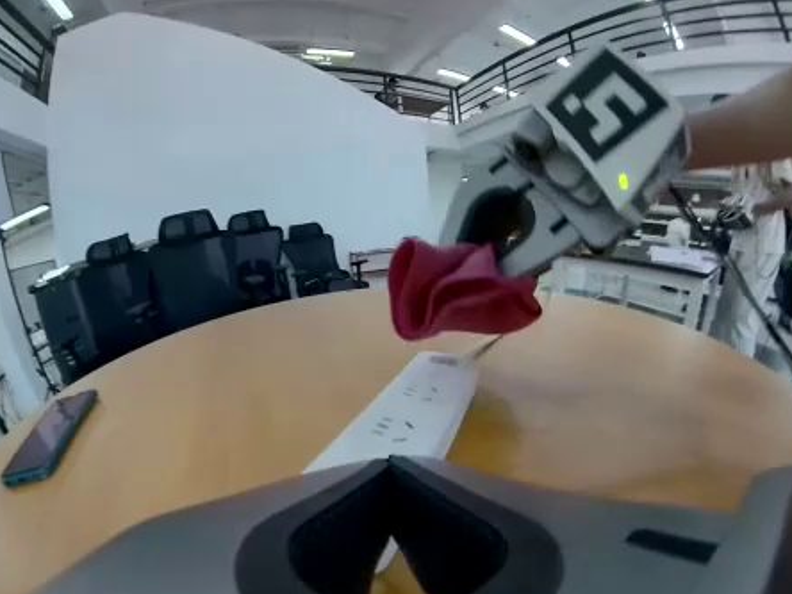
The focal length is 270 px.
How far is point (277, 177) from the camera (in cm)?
238.6
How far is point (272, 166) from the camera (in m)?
2.334
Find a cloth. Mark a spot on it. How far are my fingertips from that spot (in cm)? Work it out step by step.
Where the fingertips would meet: at (406, 449), depth ≈ 11.0 cm
Cloth: at (453, 288), depth ≈ 17.4 cm
Forward = object depth - fingertip depth = 17.4 - 11.0 = 6.4 cm
Right of the fingertips ≈ 3.5 cm
Down from the fingertips ≈ -7.8 cm
Straight-line distance = √(forward² + right² + down²) = √(6.4² + 3.5² + (-7.8)²) = 10.7 cm
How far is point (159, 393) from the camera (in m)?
0.277
